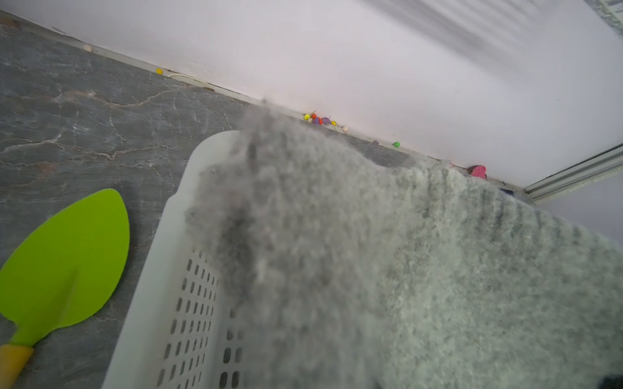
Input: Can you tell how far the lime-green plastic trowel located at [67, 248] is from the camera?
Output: approx. 7.0 in
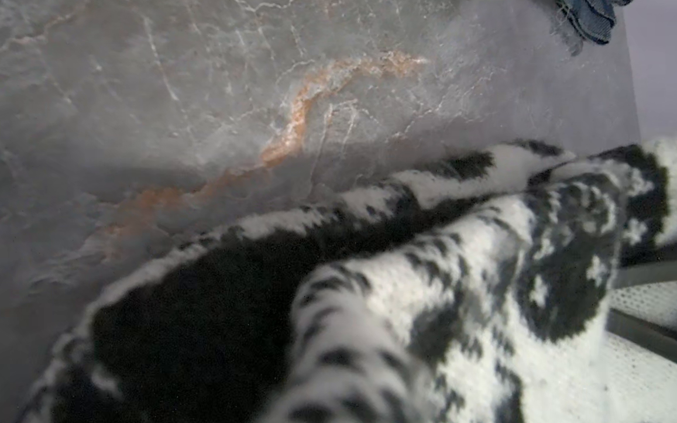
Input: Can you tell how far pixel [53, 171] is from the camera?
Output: approx. 3.1 in
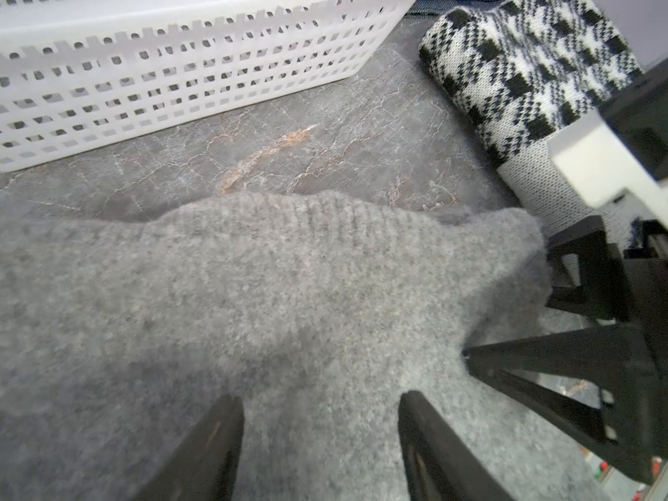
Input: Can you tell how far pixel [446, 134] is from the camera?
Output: approx. 10.7 in
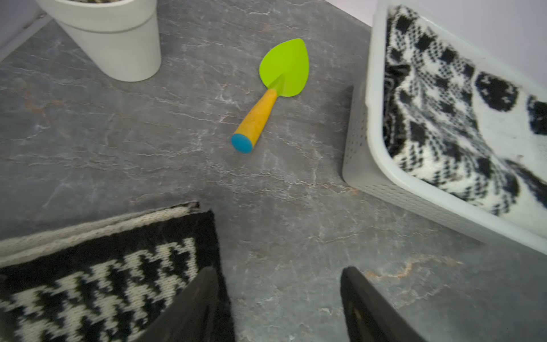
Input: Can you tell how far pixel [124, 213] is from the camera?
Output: approx. 7.0 in
